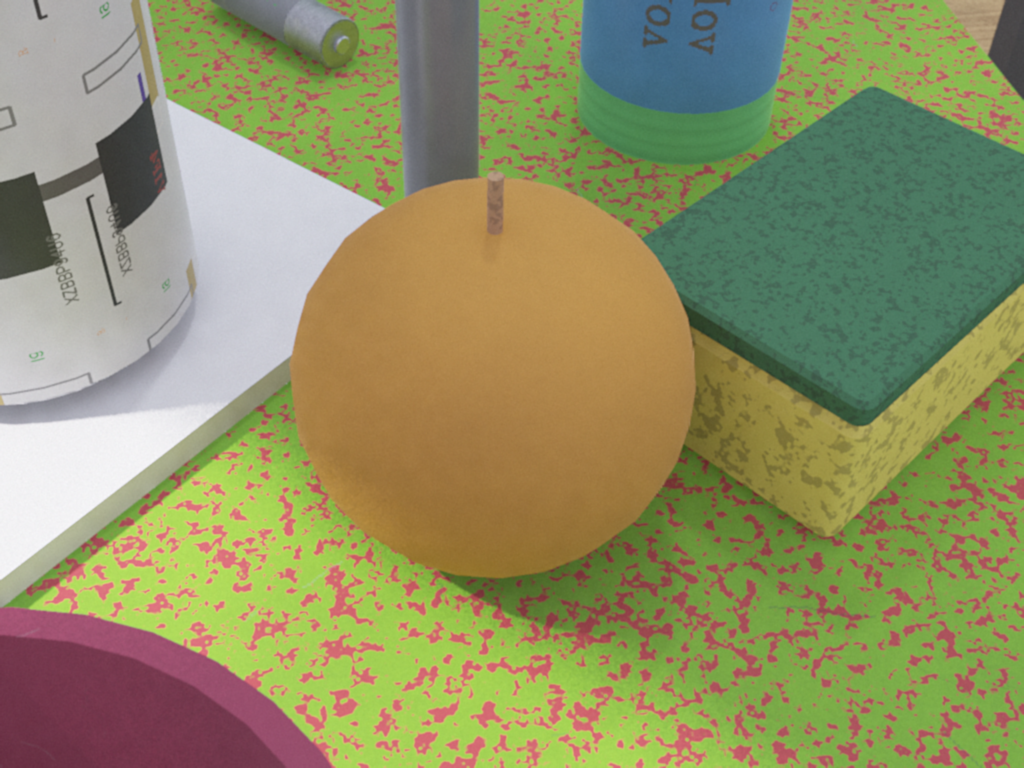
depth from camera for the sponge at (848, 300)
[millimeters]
About 232mm.

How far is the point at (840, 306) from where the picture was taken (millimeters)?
About 231mm.

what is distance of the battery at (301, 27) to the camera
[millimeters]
About 346mm.

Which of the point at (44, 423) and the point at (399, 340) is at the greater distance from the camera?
The point at (44, 423).

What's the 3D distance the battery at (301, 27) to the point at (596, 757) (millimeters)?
About 220mm.

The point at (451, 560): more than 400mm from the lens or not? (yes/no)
No.

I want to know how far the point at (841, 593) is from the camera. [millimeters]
About 231mm.

